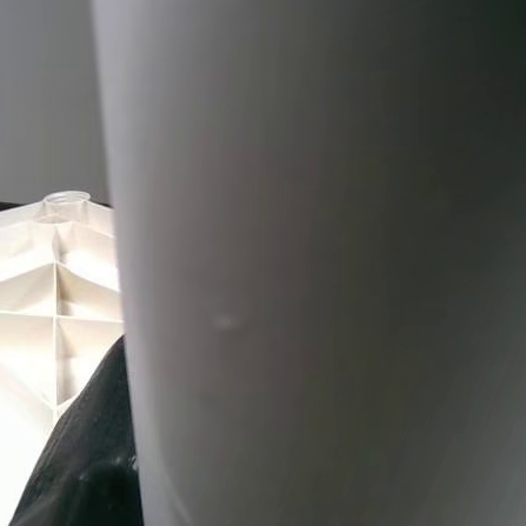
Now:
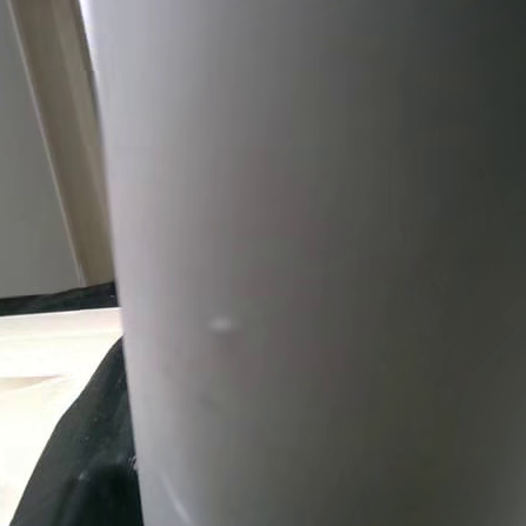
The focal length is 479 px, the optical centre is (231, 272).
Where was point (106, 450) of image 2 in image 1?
on the gripper
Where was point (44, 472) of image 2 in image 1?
on the gripper
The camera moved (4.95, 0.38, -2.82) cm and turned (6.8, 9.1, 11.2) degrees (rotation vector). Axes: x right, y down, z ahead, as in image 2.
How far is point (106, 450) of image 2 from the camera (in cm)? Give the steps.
Same point in image 1: it moves with the camera, so can't triangulate
Estimated depth ≈ 6.6 cm
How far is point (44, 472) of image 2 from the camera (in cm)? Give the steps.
Same point in image 1: it moves with the camera, so can't triangulate
Estimated depth ≈ 6.6 cm
